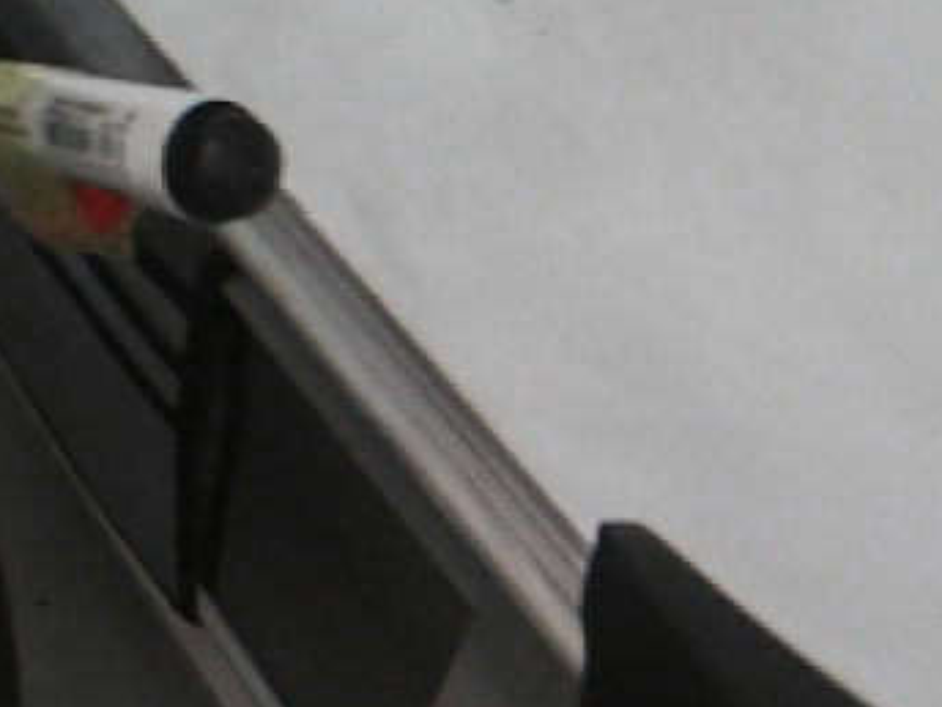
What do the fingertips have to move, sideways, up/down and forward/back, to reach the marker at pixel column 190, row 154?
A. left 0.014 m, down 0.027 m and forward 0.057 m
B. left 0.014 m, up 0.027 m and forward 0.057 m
B
